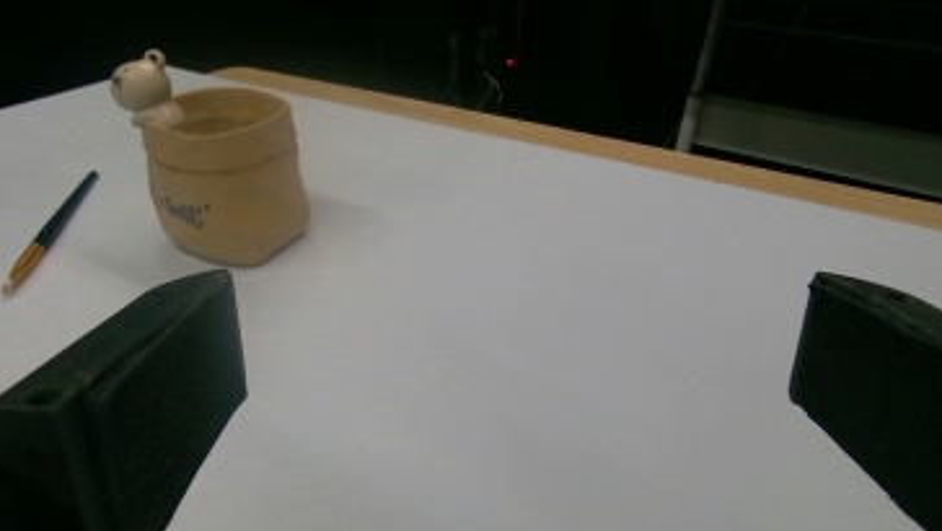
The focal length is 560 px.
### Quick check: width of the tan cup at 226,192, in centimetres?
Best guess: 7.7 centimetres.

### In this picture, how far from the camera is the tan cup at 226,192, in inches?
Looks like 11.0 inches.

